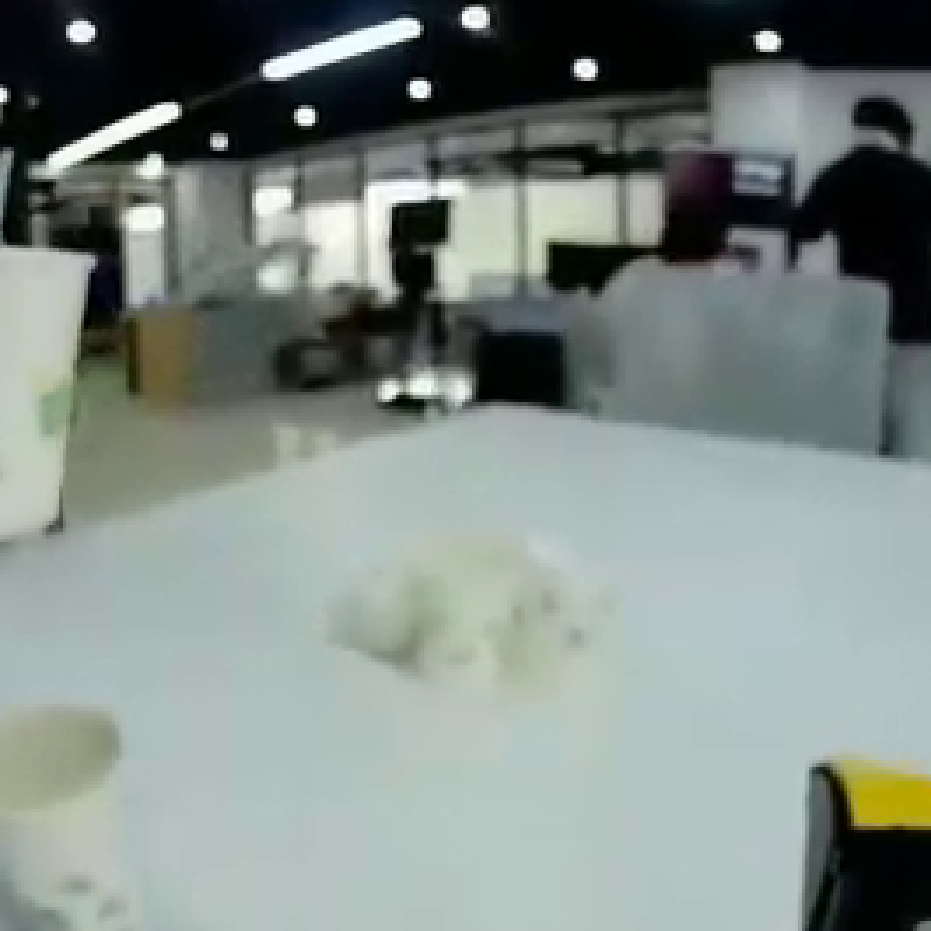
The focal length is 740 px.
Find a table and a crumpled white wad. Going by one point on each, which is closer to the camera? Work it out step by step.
Table: at (621, 817), depth ≈ 31.4 cm
Crumpled white wad: at (470, 607), depth ≈ 42.5 cm
Compare the depths: 31.4 < 42.5
Answer: table
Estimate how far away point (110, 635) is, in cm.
52.0
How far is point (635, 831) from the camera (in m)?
0.30
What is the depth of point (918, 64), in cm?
339.3
